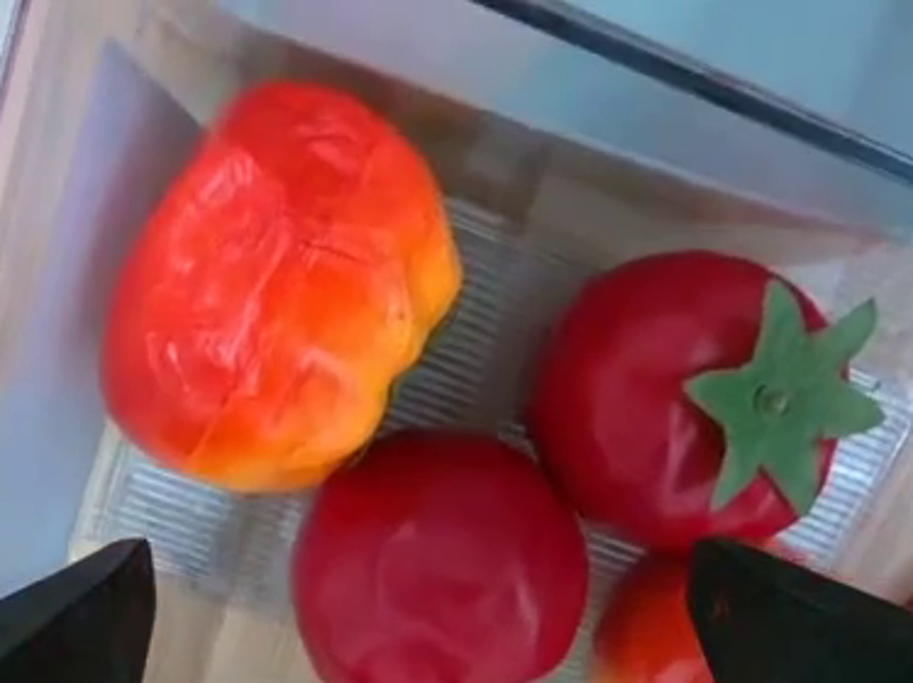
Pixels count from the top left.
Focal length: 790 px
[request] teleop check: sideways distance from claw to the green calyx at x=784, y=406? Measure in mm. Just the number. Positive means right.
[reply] +71
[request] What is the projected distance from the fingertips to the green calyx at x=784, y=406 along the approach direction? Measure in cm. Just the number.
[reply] 4.5
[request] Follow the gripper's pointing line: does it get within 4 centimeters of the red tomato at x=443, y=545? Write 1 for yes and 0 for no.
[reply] 1
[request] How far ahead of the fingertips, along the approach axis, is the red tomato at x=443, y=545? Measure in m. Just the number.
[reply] 0.042
